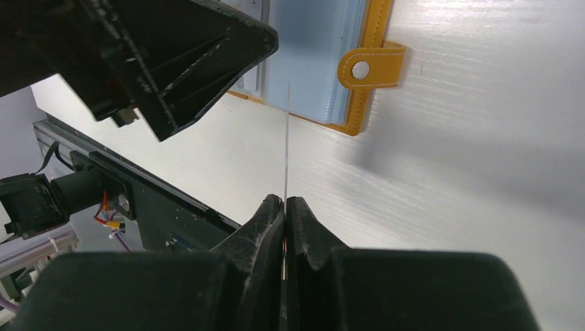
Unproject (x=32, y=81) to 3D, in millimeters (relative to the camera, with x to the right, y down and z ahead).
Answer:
(-105, -34, 120)

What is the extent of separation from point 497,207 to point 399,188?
5.6cm

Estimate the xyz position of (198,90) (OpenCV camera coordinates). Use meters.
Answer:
(-0.046, -0.037, 0.148)

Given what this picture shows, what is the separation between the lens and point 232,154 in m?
0.29

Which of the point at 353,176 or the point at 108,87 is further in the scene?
the point at 353,176

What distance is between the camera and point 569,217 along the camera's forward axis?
15.1cm

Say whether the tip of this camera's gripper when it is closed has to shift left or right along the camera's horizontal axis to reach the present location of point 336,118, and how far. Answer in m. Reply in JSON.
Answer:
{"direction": "right", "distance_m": 0.033}

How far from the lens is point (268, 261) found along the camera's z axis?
7.6 cm

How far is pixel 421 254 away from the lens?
34 mm

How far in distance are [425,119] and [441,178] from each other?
3.8 centimetres

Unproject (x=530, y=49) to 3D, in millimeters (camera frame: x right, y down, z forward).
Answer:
(113, -54, 138)

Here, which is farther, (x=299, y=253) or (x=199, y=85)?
(x=199, y=85)

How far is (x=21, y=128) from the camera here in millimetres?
625

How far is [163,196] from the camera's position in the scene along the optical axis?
396 mm

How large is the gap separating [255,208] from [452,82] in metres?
0.20

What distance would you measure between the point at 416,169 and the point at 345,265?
0.17m

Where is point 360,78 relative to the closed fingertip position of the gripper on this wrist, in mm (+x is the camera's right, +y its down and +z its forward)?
(42, -66, 16)

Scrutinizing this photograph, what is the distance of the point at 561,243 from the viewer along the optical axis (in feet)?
0.51

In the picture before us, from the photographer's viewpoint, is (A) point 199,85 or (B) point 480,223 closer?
(A) point 199,85

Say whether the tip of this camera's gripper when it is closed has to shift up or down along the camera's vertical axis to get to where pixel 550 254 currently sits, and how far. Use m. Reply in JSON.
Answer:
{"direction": "down", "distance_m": 0.031}

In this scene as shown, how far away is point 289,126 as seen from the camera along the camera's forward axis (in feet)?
0.78

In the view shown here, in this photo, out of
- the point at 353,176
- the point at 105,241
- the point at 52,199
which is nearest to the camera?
the point at 353,176

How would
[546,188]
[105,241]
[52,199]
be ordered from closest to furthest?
[546,188]
[52,199]
[105,241]

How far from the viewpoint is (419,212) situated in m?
0.20

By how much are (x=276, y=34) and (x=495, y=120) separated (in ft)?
0.41

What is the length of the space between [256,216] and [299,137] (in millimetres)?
134

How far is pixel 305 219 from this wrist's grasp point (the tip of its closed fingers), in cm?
4.6
